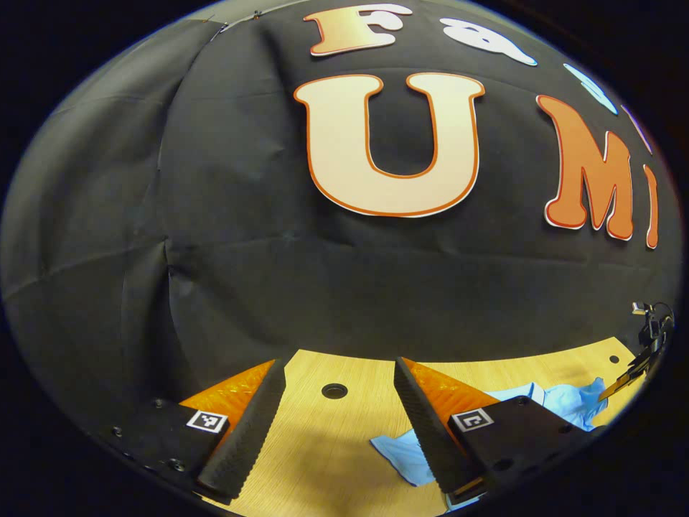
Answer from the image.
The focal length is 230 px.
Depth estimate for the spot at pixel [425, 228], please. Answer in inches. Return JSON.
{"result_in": 14.7}
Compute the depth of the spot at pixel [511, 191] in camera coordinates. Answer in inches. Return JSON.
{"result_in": 11.8}
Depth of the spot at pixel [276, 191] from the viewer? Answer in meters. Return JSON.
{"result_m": 0.435}
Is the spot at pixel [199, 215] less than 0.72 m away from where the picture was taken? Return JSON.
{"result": true}
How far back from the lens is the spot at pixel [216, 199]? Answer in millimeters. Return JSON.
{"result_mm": 398}
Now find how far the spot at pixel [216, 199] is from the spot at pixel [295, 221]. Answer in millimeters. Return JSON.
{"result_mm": 175}
